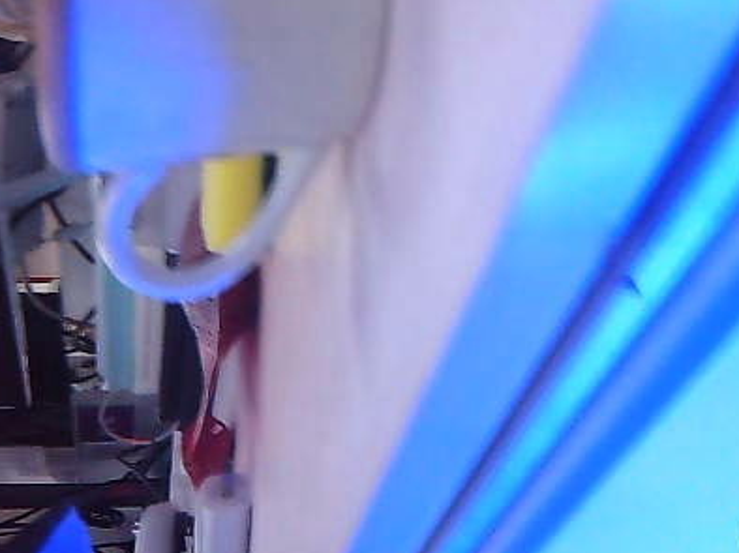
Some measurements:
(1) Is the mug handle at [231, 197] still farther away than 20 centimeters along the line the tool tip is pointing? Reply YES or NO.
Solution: YES
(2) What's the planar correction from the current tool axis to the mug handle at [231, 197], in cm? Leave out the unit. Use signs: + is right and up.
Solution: -12.9, -15.6
